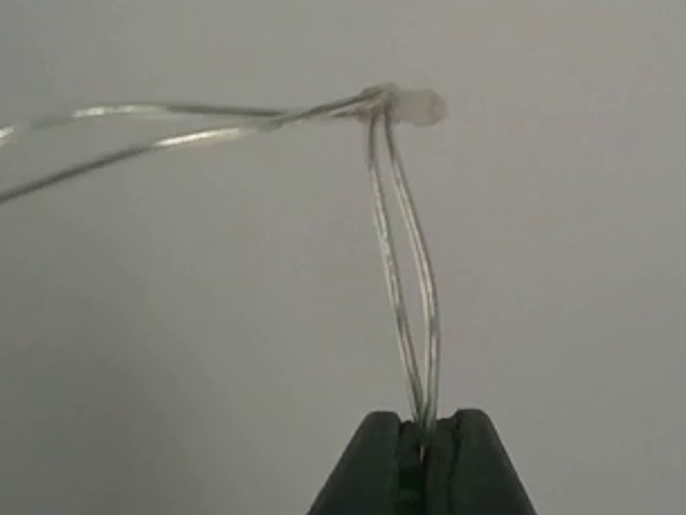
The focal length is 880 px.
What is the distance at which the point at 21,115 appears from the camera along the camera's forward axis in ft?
0.988

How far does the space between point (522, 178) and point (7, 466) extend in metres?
0.193

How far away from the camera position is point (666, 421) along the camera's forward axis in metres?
0.289

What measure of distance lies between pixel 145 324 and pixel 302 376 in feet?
0.179

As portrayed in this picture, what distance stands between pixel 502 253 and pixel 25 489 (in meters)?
0.174

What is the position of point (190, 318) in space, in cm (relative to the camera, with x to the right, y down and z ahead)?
(-5.0, 1.9, 29.9)

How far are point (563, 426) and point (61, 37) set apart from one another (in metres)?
0.212

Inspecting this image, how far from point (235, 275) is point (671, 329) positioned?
145mm

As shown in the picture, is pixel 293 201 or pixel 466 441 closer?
pixel 466 441

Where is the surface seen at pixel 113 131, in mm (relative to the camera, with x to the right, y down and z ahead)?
(-76, -43, 299)

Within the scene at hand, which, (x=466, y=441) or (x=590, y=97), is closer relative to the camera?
(x=466, y=441)

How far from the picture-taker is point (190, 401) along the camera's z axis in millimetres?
300

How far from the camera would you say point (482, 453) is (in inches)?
3.24

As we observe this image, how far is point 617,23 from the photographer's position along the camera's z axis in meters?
0.283

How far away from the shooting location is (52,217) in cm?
30.2

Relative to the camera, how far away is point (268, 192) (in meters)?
0.295

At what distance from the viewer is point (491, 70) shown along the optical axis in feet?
0.943

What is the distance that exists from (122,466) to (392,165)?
0.432 ft

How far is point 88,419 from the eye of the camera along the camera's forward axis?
0.303m

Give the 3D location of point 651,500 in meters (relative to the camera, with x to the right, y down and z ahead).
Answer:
(0.101, 0.079, 0.290)
